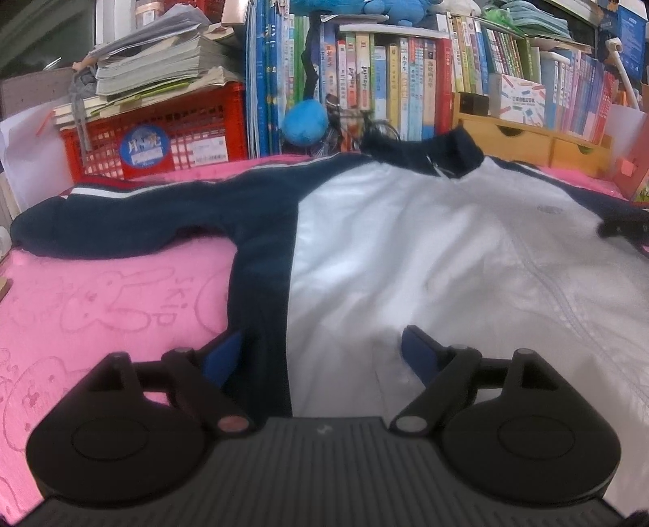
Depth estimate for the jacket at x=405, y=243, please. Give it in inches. 8.7 inches
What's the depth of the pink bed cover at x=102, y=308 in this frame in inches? 7.2 inches
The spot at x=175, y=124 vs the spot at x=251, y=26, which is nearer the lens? The spot at x=251, y=26
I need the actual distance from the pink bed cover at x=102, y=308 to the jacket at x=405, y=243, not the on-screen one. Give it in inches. 9.3 inches
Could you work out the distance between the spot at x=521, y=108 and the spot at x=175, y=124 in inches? 25.1 inches
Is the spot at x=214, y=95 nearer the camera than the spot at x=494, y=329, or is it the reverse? The spot at x=494, y=329
